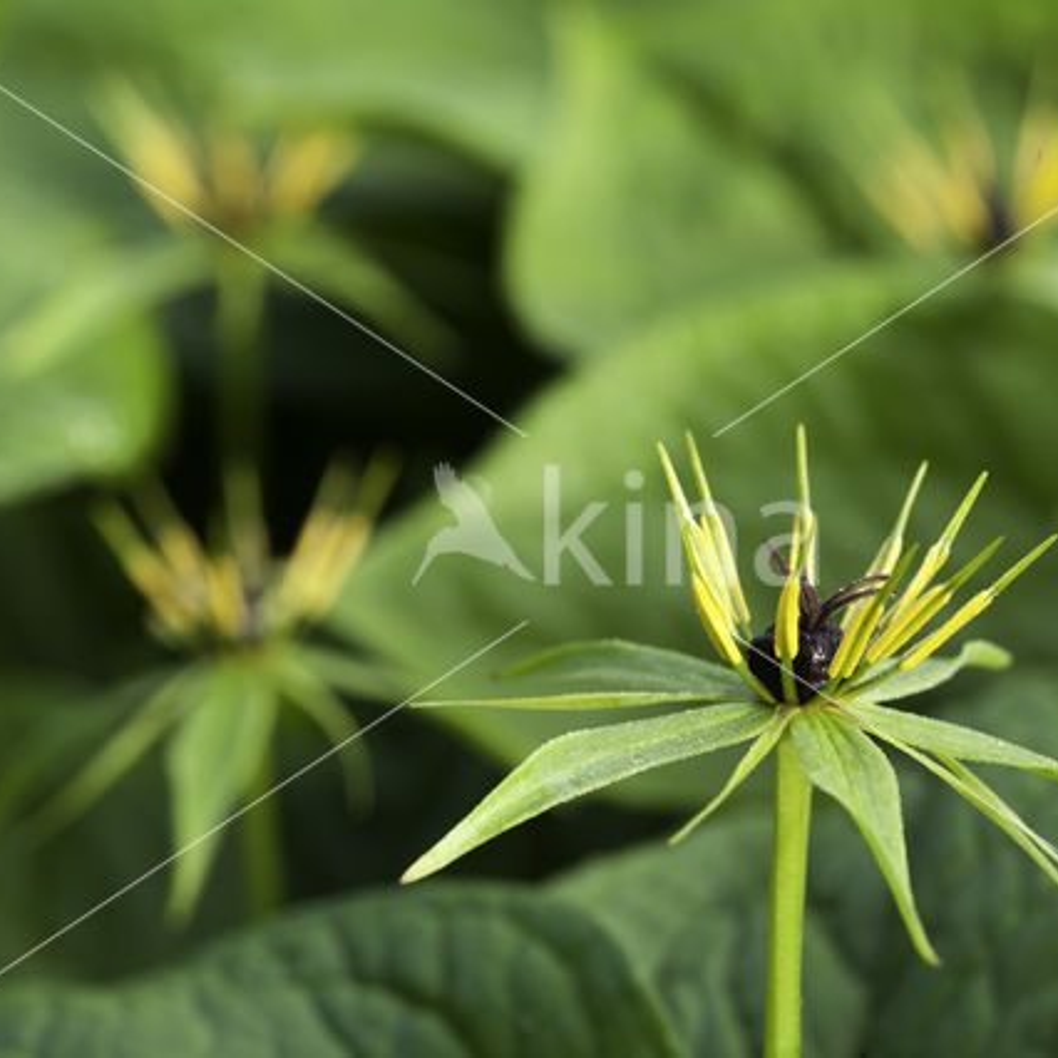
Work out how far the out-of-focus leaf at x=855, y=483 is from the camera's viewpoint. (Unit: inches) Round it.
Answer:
around 12 inches
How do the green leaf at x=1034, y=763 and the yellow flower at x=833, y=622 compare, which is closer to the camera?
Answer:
the green leaf
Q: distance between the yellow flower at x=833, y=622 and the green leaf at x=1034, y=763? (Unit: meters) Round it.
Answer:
around 0.03 meters
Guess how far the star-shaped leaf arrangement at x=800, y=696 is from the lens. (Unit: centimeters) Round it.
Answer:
around 19 centimeters
